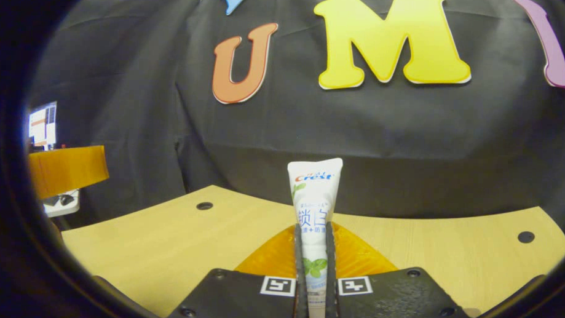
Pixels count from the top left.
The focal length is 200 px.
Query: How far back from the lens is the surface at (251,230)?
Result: Looks like 40.7 centimetres.
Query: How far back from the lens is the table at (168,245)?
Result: Looks like 33.7 centimetres.
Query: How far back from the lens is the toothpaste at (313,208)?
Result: Looks like 13.9 centimetres.
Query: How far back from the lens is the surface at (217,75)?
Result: Looks like 63.5 centimetres.
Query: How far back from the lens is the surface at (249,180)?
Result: Looks like 57.6 centimetres.
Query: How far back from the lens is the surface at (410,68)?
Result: Looks like 30.0 centimetres.
